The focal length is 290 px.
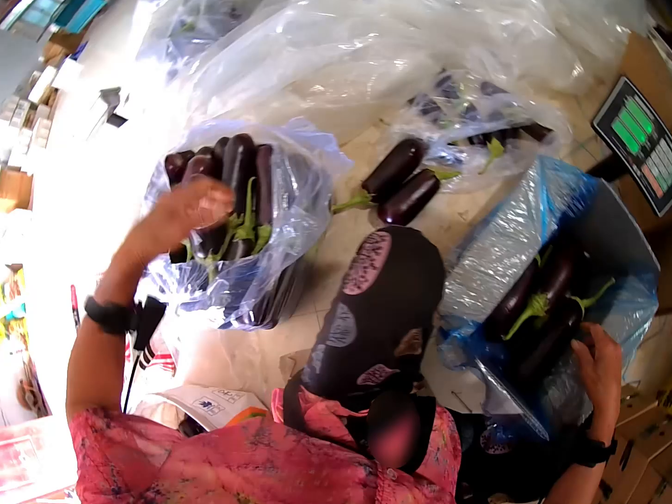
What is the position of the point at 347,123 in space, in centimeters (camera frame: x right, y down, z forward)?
(3.6, -34.0, 70.1)

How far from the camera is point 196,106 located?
0.500 metres

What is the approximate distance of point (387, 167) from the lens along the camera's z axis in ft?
2.092

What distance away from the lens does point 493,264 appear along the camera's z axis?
349 mm

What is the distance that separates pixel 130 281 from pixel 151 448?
0.173 metres

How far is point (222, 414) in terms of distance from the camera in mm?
598

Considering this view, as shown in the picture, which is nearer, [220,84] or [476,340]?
[476,340]

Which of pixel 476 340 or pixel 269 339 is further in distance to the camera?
pixel 269 339

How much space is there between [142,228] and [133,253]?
2.8cm

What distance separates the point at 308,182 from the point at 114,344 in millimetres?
406

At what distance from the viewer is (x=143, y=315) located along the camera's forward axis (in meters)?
0.276

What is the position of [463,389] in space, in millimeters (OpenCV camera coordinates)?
(337, 348, 625)

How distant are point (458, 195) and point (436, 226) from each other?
0.344 feet

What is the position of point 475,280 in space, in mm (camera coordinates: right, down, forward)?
(190, 36, 352)

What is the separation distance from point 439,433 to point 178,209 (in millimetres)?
476

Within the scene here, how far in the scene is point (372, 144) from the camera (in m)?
0.727

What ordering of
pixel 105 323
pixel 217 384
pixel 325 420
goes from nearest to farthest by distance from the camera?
pixel 105 323 → pixel 325 420 → pixel 217 384

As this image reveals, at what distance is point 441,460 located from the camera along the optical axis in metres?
0.313

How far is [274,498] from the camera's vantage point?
0.558 feet

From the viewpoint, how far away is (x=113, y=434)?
166 mm

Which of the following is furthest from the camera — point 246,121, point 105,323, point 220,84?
point 246,121

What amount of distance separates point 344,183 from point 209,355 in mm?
657

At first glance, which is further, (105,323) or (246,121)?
(246,121)
